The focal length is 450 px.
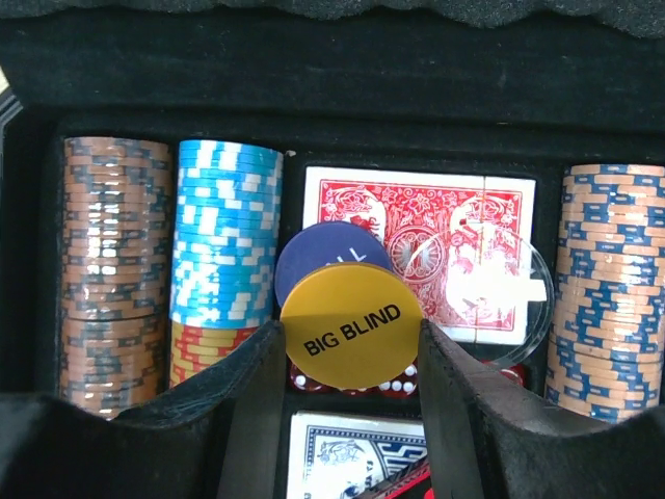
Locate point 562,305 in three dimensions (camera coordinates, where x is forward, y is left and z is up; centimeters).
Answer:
(16.5, -8.7, -2.1)

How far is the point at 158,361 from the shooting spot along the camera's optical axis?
0.607 feet

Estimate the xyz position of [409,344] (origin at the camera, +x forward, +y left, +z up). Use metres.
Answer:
(0.142, -0.025, -0.030)

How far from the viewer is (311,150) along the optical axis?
6.93 inches

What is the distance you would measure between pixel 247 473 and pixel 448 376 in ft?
0.150

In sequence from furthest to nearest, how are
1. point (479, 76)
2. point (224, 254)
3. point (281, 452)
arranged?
point (281, 452) > point (224, 254) > point (479, 76)

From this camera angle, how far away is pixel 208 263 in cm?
16.4

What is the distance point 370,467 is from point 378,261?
0.084m

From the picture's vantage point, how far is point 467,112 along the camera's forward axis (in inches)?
5.80

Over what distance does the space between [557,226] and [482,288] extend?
38 mm

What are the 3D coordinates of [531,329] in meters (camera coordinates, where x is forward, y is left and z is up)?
(0.172, -0.078, -0.031)

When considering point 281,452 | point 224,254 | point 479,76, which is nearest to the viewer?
point 479,76

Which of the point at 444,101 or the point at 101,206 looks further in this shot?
the point at 101,206

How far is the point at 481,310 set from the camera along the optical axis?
0.572 feet

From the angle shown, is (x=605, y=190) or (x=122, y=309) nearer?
(x=605, y=190)

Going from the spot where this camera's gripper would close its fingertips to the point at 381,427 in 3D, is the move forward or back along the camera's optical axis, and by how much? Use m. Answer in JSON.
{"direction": "forward", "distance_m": 0.033}

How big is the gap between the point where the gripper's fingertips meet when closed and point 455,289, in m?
0.051

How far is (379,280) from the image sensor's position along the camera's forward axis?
0.448ft

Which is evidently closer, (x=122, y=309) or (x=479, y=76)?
(x=479, y=76)

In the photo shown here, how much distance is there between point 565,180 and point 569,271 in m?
0.035

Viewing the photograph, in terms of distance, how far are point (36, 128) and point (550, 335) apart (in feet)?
0.700

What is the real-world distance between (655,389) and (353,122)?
14.3 cm

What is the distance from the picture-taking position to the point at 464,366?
0.322ft

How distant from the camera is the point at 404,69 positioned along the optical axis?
143 mm

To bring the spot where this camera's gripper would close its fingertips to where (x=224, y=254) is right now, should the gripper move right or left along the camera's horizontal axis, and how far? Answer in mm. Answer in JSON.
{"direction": "left", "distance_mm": 45}

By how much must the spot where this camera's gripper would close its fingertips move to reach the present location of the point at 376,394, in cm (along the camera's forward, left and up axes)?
(3.5, -1.1, -3.1)

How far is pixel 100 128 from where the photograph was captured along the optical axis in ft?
0.572
